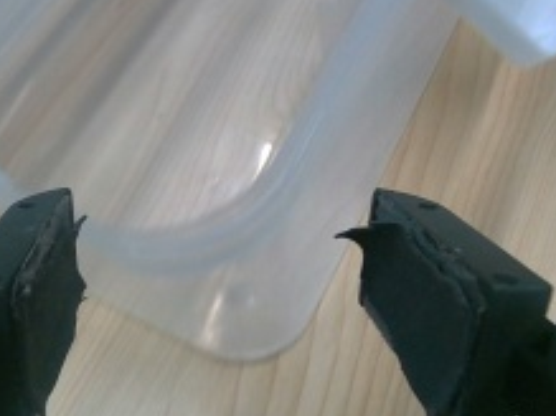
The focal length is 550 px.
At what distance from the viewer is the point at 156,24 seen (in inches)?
12.77

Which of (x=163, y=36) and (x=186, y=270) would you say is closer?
(x=186, y=270)

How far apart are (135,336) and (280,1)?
202 millimetres

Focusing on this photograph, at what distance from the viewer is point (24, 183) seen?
0.899ft

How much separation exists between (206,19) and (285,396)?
0.716 ft

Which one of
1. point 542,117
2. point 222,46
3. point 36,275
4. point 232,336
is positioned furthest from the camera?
point 222,46

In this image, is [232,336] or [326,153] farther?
[326,153]

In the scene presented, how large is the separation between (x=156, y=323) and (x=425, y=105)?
6.04 inches

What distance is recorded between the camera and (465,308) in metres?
0.081

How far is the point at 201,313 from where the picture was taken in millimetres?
222

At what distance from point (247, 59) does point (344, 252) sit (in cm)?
12.5

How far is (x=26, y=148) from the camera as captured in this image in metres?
0.286

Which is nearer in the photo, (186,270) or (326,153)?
(186,270)

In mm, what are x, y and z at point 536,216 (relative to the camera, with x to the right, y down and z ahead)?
(96, 4, 226)

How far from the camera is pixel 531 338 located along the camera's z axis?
3.18 inches

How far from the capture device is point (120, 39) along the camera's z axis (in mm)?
323

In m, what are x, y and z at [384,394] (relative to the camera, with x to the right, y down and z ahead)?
(0.036, 0.065, 0.197)

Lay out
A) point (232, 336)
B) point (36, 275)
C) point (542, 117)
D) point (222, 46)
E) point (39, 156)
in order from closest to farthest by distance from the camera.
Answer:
1. point (36, 275)
2. point (232, 336)
3. point (542, 117)
4. point (39, 156)
5. point (222, 46)

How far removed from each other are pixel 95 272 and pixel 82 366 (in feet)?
0.143

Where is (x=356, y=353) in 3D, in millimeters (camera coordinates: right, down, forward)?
(28, 53, 206)

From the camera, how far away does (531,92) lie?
258mm

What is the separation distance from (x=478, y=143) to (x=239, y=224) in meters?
0.105

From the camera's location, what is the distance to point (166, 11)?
0.330 metres
